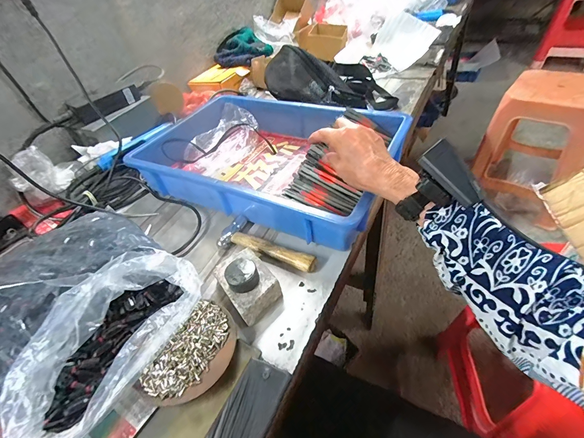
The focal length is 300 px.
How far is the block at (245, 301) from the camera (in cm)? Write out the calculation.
Endpoints: (228, 257), (266, 314)
True size ≈ 8.5 cm
Apparent size = sqrt((266 - 228)^2 + (314 - 257)^2) = 69 px
Distance = focal length * true size / apparent size = 300 * 8.5 / 69 = 37.0 cm
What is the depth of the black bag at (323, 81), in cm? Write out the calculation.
Endpoints: (265, 84), (398, 99)
True size ≈ 33.0 cm
Apparent size = sqrt((398 - 265)^2 + (99 - 84)^2) = 134 px
Distance = focal length * true size / apparent size = 300 * 33.0 / 134 = 73.9 cm
